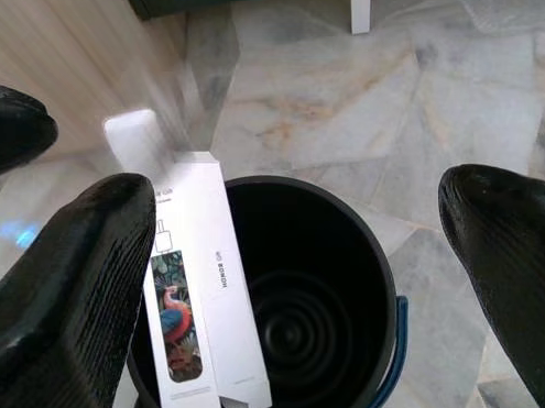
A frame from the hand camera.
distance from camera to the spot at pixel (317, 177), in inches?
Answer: around 32.9 in
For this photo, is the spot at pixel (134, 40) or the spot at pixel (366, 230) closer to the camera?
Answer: the spot at pixel (366, 230)
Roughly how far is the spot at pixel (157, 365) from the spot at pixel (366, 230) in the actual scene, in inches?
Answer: around 10.0 in
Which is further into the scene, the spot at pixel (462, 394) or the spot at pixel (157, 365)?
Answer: the spot at pixel (462, 394)
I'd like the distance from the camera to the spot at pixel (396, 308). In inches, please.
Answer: around 17.7 in
